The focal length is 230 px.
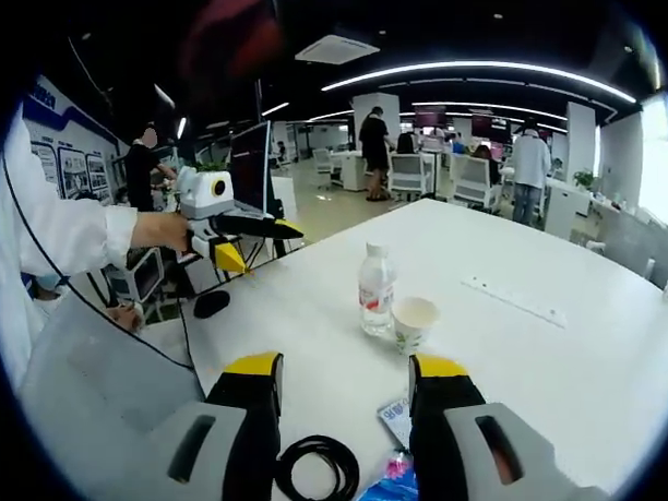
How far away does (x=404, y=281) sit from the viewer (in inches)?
20.79

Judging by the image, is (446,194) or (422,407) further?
(446,194)

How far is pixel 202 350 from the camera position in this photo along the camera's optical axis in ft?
1.22

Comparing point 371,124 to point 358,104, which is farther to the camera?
point 358,104

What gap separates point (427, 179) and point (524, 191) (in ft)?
4.82

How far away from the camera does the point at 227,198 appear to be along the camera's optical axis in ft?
1.03

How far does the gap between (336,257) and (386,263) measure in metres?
0.33

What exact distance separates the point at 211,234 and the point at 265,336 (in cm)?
23.8

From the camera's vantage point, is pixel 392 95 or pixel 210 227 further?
pixel 392 95

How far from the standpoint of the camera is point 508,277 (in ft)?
1.56

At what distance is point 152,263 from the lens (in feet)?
4.08

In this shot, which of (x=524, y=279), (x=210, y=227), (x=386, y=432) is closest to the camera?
(x=386, y=432)

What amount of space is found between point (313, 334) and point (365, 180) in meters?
4.23

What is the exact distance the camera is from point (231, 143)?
0.70 m

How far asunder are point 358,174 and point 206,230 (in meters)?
4.25

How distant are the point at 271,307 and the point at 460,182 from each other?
2.63m

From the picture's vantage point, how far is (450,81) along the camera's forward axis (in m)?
3.78

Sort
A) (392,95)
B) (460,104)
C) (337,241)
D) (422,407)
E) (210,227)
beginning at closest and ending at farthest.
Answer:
(422,407) → (210,227) → (337,241) → (460,104) → (392,95)

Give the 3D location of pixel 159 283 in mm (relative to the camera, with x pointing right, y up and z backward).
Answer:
(-1272, -230, -1312)

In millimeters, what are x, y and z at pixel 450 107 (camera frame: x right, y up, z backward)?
(2855, 3604, -4390)

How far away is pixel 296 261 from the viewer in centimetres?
66.3

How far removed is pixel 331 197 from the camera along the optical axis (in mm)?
4207

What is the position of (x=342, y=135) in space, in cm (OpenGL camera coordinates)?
(19.2, 296.9, -543.4)
